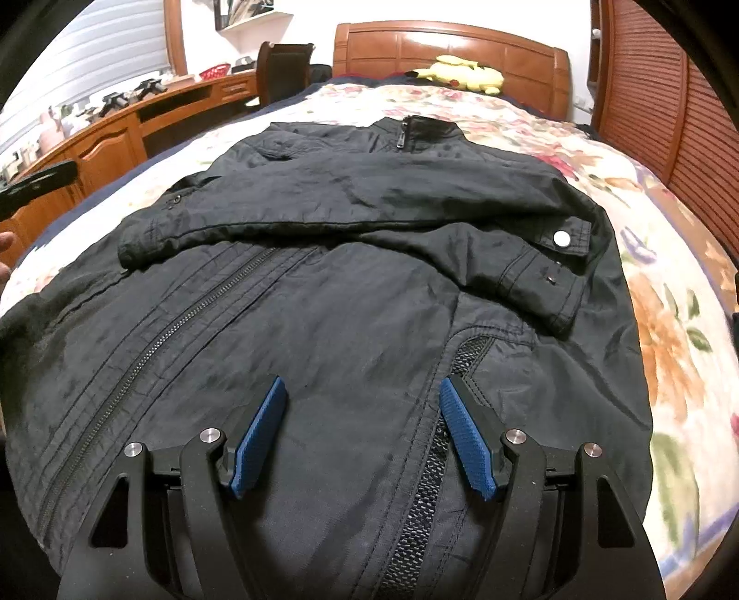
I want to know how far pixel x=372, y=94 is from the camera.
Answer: approximately 41.7 inches
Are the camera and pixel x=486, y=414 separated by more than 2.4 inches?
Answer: yes
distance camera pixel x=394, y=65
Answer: approximately 48.6 inches
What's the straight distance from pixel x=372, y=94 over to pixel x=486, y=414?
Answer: approximately 55.5 inches
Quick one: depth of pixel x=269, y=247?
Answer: approximately 7.7 inches
